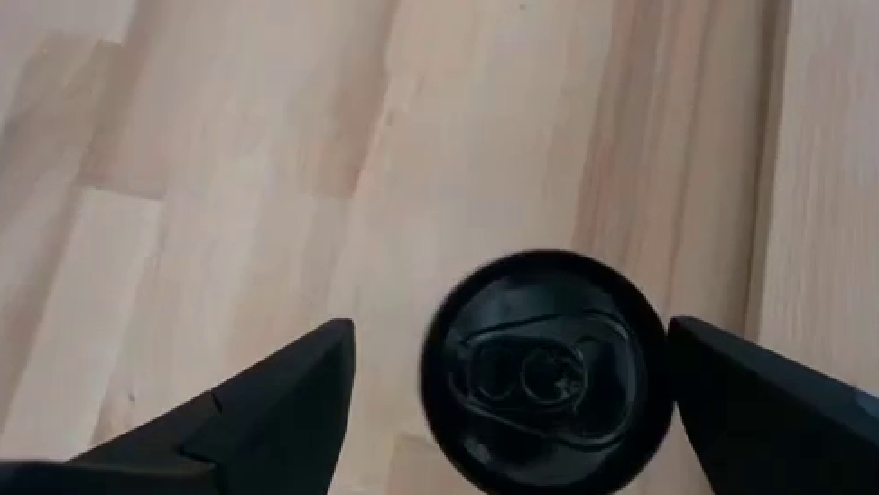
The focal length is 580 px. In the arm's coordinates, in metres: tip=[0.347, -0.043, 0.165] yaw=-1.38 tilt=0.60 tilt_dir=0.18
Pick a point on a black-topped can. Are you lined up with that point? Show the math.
Black-topped can: at (547, 374)
Spot straight below the gripper: (514, 340)
Offset right in the picture ~ 0.007 m
Offset up in the picture ~ -0.006 m
Picture right, in the arm's axes = (cos(yaw), sin(yaw)) = (cos(-1.38), sin(-1.38)) = (0.190, -0.982)
Picture up, in the arm's axes = (-sin(yaw), cos(yaw)) = (0.982, 0.190)
Move = offset right * picture right + offset up * picture up = 0.007 * (0.190, -0.982) + (-0.006) * (0.982, 0.190) = (-0.005, -0.008) m
New position = tip + move = (0.347, -0.043) + (-0.005, -0.008) = (0.342, -0.051) m
Distance to move = sqrt((-0.005)**2 + (-0.008)**2) = 0.009 m
Lined up (within 0.02 m)? 0.009 < 0.02, so yes
